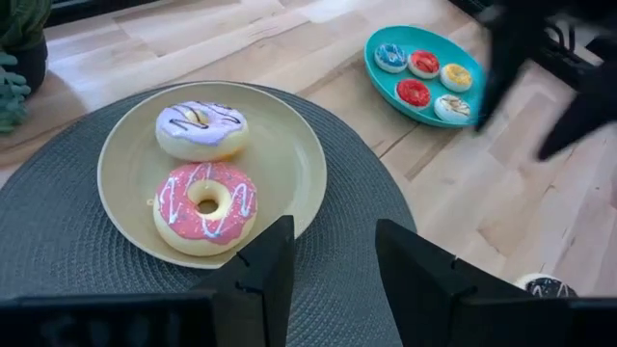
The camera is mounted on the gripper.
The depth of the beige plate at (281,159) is 0.325 m.
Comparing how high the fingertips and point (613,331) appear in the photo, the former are higher.
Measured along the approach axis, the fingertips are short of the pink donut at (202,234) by 0.114 m.
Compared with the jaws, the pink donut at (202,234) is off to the left.
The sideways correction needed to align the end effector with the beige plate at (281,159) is 0.041 m to the left.
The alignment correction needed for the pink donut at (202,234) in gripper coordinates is 0.094 m to the left and 0.069 m down.
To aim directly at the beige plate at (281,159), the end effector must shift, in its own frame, down.
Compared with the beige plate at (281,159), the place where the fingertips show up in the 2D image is lower.
